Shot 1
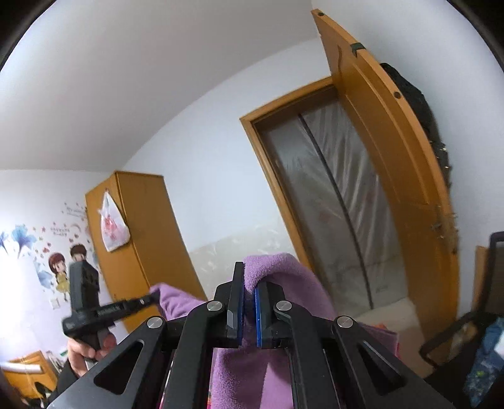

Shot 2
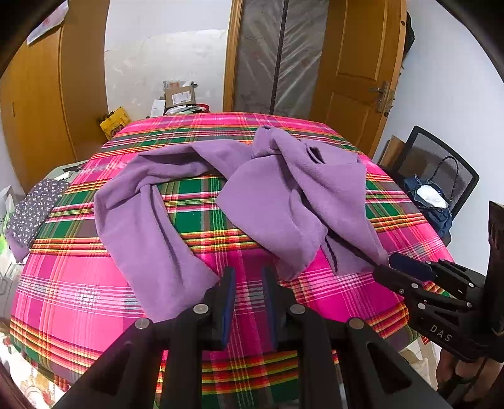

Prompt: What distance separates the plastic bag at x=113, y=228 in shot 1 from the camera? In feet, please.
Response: Looks like 4 feet.

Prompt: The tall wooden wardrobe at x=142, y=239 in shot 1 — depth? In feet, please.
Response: I'd say 4 feet.

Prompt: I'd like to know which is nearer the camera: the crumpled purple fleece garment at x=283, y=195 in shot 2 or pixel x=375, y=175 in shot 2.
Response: Should be the crumpled purple fleece garment at x=283, y=195 in shot 2.

